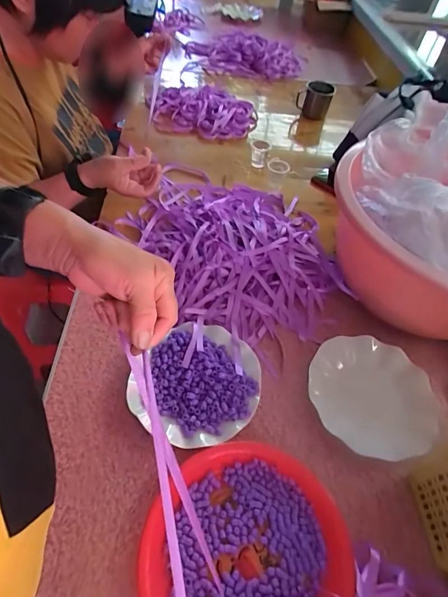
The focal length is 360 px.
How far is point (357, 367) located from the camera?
0.578m

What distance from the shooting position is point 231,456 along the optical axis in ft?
1.511

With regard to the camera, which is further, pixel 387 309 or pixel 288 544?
pixel 387 309

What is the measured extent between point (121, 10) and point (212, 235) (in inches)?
14.84

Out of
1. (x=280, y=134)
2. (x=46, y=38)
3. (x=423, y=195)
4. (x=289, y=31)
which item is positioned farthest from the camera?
(x=289, y=31)

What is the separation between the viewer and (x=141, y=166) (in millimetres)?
625

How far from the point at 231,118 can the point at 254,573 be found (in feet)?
3.335

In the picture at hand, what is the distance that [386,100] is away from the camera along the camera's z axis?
2.851ft

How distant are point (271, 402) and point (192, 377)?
12.3cm

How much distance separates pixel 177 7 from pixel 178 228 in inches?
48.93

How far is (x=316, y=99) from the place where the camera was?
1.106 metres

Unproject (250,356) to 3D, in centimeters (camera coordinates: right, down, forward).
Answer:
(3.9, 8.7, 53.6)

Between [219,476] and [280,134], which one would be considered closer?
[219,476]

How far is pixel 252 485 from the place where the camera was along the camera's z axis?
0.449 m

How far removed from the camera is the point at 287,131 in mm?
1046

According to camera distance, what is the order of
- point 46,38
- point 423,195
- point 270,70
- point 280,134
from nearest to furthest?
point 423,195, point 46,38, point 280,134, point 270,70

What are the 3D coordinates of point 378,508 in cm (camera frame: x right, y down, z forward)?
(19.5, 26.5, 45.1)

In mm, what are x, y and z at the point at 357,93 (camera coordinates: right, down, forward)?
(550, -845, 1471)

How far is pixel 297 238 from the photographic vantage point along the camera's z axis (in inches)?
28.11

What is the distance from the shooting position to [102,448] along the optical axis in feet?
1.535

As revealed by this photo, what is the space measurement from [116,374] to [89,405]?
2.16 inches

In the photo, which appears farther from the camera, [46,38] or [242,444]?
[46,38]

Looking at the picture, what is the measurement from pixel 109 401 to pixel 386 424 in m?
0.400
